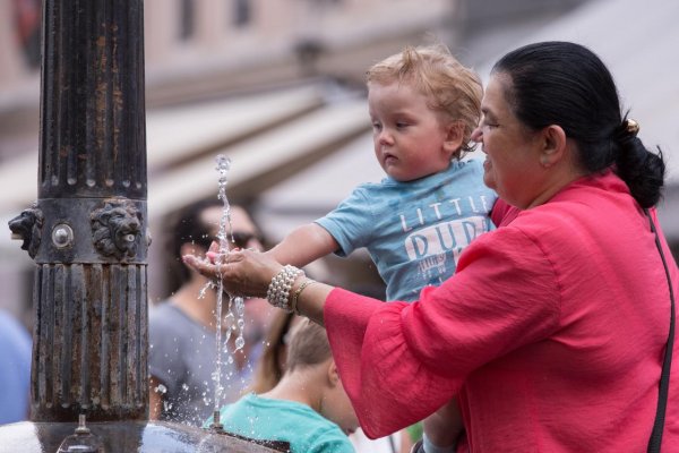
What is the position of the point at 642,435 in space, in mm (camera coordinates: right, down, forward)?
(600, 414, 4832)

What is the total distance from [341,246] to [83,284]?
2.83 feet

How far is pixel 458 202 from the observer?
5.91 m

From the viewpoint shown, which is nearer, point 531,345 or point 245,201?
point 531,345

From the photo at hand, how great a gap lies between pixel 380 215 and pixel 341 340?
865mm

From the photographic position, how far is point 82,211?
513cm

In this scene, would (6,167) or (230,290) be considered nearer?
(230,290)

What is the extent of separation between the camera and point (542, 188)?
5.06 meters

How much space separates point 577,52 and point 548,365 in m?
0.66

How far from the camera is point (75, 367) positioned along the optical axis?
5.06 metres

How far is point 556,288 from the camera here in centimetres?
479

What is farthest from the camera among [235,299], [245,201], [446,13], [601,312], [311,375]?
[446,13]

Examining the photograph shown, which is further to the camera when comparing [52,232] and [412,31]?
[412,31]

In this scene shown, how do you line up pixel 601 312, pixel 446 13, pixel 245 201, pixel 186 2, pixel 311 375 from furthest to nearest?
pixel 186 2 > pixel 446 13 > pixel 245 201 > pixel 311 375 > pixel 601 312

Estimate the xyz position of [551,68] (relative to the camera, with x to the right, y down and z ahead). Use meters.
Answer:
(0.43, -0.32, 4.97)

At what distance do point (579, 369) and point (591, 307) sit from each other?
0.42 feet

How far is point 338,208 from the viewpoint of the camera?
233 inches

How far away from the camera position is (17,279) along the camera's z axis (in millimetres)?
26633

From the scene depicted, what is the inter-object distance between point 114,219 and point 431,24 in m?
19.8

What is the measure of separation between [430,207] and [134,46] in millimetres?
976

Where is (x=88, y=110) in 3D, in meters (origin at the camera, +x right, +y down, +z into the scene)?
(-0.53, -0.25, 5.16)

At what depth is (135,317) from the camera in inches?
203

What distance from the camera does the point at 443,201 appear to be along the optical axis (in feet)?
19.4
